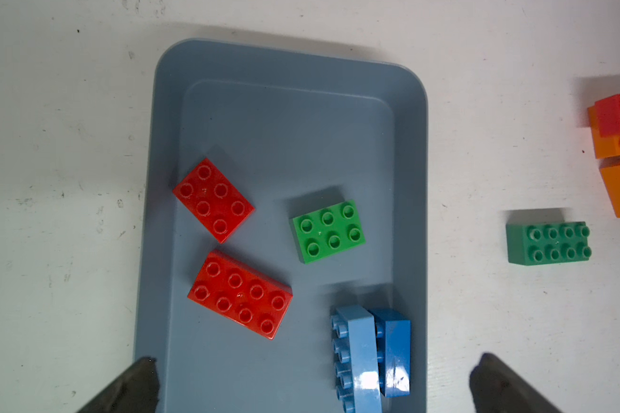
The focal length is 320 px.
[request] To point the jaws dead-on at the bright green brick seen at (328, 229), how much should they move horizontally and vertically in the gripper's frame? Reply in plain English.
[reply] In the gripper frame, pointing the fingers straight at the bright green brick seen at (328, 229) calls for a shift of 7 mm right and 38 mm down.
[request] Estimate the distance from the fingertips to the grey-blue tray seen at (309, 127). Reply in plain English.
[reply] The grey-blue tray lies roughly 187 mm from the fingertips.
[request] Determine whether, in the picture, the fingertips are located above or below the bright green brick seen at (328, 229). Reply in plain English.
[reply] The fingertips appear below the bright green brick seen at (328, 229) in the picture.
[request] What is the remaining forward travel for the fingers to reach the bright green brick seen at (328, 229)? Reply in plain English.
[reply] Along the gripper's pointing direction, the bright green brick seen at (328, 229) lies ahead of the fingertips by 129 mm.
